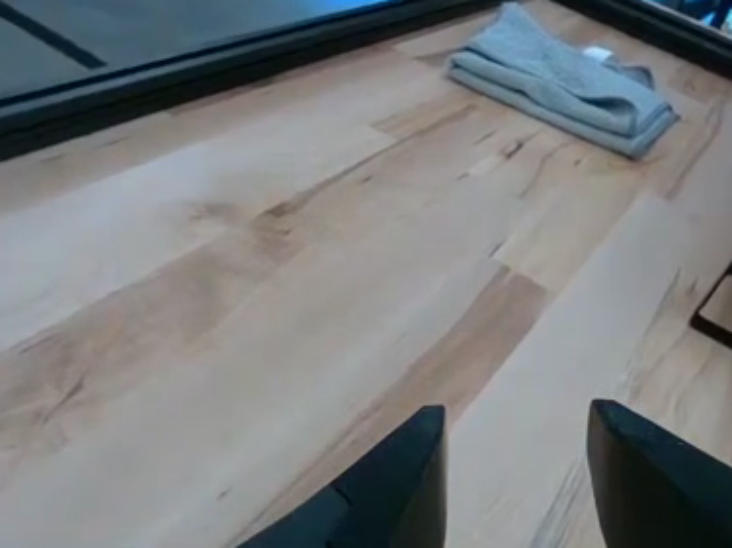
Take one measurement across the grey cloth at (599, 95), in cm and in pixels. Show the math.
Actual span ≈ 16.1 cm
Edge pixels: (475, 37), (667, 127)
Apparent span = √((667 - 475)² + (127 - 37)²) = 212 px
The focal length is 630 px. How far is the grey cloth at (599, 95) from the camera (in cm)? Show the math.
Distance from the camera = focal length × actual span / apparent span = 630 × 16.1 / 212 = 47.8 cm
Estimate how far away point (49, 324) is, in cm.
21.9
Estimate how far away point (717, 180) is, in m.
0.455
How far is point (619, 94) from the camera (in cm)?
47.9
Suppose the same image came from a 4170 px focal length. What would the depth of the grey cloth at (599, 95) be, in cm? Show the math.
Distance from the camera = focal length × actual span / apparent span = 4170 × 16.1 / 212 = 316.7 cm
